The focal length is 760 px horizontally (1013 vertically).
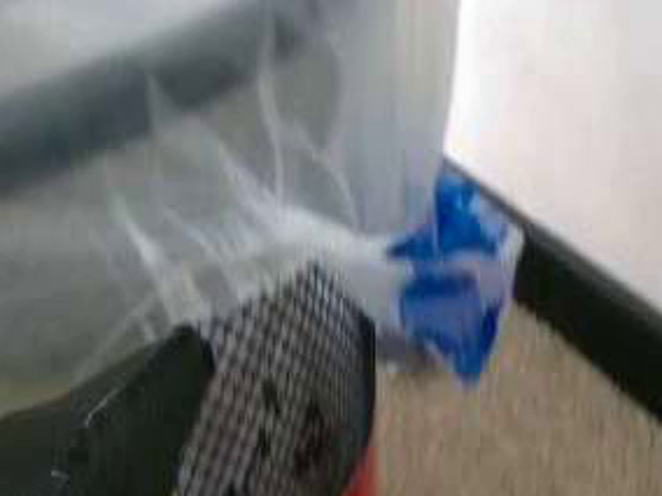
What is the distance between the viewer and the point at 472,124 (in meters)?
0.513

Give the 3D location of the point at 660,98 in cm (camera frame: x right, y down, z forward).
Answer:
(16.9, -5.8, 37.3)

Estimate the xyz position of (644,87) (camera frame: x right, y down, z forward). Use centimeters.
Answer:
(16.3, -6.3, 38.1)

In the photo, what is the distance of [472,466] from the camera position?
418 mm

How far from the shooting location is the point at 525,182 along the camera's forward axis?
0.479m

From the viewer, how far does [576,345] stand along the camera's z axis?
459 millimetres

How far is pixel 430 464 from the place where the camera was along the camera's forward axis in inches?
16.68

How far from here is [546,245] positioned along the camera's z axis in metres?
0.466

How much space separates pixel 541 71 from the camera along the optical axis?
0.443 meters

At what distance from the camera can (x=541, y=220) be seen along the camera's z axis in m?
0.474

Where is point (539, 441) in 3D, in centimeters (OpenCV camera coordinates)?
(12.1, 8.4, 42.2)

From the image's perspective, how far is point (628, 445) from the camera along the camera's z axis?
0.408 m
